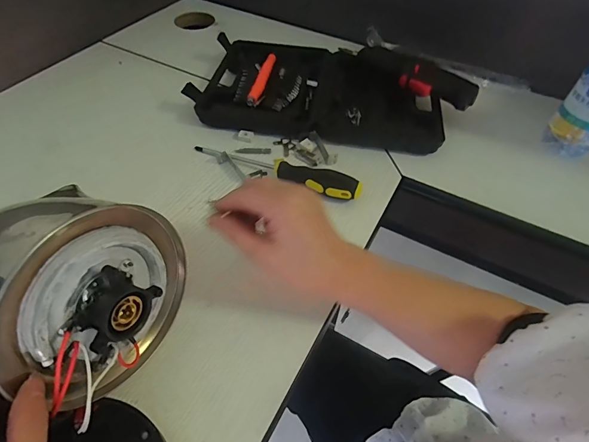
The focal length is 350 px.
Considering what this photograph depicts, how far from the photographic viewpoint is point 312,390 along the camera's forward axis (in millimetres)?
543

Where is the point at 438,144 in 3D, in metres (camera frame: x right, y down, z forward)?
(0.187, -0.100, 0.457)

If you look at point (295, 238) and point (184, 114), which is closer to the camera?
point (295, 238)

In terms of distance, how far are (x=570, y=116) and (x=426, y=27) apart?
0.31 meters

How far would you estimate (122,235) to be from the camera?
0.25 metres

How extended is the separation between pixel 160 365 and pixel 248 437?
0.310 feet

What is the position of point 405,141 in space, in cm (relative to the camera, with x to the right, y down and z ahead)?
(15.2, -10.8, 48.0)

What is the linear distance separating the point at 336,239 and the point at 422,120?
0.30 metres

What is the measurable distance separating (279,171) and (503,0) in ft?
1.45

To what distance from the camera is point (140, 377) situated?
29.3 centimetres

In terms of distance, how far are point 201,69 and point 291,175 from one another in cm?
30.0

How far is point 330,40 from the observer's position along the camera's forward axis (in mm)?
637

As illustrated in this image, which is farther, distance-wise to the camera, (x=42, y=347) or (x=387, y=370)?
(x=387, y=370)

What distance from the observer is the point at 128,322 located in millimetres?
248

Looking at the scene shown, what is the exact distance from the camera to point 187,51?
24.28 inches

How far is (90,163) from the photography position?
1.483 ft

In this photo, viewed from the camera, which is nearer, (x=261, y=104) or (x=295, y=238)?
(x=295, y=238)

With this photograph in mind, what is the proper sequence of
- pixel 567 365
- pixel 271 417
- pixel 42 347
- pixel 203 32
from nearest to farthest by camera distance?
1. pixel 42 347
2. pixel 567 365
3. pixel 271 417
4. pixel 203 32

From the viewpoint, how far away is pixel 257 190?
10.25 inches

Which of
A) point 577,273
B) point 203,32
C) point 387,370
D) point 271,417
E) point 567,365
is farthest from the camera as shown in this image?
point 203,32

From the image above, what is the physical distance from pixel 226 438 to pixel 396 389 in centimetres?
31.7

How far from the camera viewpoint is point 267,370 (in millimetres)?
304

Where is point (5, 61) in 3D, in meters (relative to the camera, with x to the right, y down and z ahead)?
(-0.512, -0.281, 0.622)
